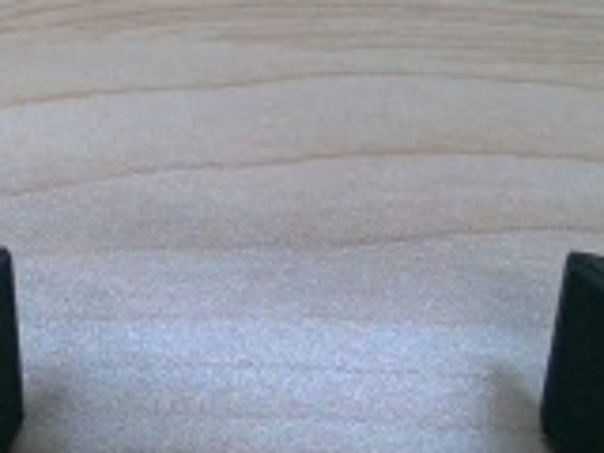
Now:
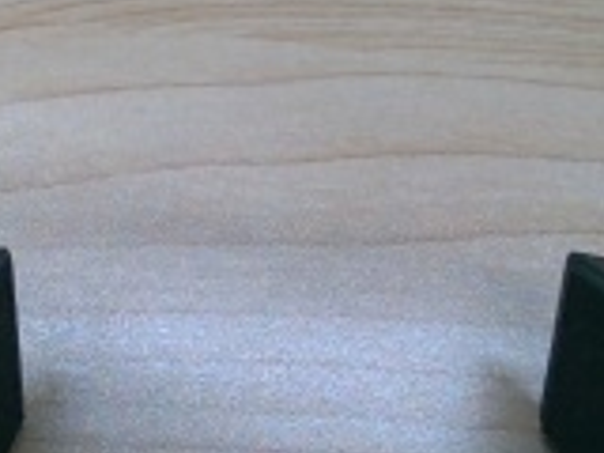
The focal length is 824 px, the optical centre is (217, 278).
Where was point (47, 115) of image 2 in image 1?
[14, 121]
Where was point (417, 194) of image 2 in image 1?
[386, 193]
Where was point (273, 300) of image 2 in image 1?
[243, 303]
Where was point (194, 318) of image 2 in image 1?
[163, 323]
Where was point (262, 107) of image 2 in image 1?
[230, 109]
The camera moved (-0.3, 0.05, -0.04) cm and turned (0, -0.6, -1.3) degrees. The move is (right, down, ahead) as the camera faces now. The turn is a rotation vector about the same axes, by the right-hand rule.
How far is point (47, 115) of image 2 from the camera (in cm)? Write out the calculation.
Match in image 1: (14, 121)
Lens distortion: small
Corrected for the turn = (14, 121) rotated by (0, 0.6, 1.3) degrees = (27, 117)
Shift in x = 27 - 47 = -20 px
Pixels from centre = 27 - 217 = -190 px
Depth = (focal length × move right - pixels from centre × move ahead) / shift = (824 × (-0.3) - (-190) × (-0.04)) / (-20) = (-247.2 - 7.6) / (-20) = -254.8 / (-20) = 12.7 cm
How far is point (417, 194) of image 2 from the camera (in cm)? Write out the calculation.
Match in image 1: (386, 193)
Lens distortion: small
Corrected for the turn = (386, 193) rotated by (0, 0.6, 1.3) degrees = (397, 197)
Shift in x = 397 - 417 = -20 px
Pixels from centre = 397 - 217 = 180 px
Depth = (focal length × move right - pixels from centre × move ahead) / shift = (824 × (-0.3) - 180 × (-0.04)) / (-20) = (-247.2 - (-7.2)) / (-20) = -240 / (-20) = 12.0 cm
